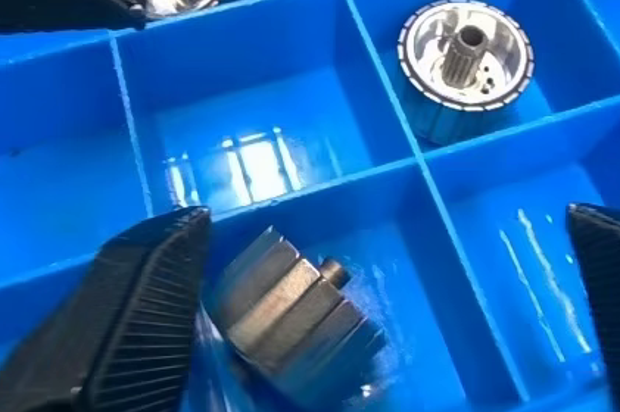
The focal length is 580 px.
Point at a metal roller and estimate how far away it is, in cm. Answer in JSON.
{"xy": [295, 315], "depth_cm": 11.5}
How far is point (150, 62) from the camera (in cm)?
14.9
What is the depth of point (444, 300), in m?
0.13
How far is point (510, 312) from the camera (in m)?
0.14
